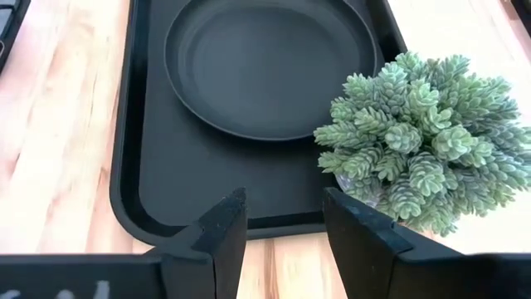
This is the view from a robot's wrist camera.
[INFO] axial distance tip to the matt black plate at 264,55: 28 cm
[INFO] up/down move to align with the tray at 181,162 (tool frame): down: 6 cm
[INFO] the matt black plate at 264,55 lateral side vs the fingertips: left
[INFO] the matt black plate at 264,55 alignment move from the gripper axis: left: 1 cm, up: 5 cm
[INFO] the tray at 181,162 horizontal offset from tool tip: left: 10 cm
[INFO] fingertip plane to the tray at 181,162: 18 cm
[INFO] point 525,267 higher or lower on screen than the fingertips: lower
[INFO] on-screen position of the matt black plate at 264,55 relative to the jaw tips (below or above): above
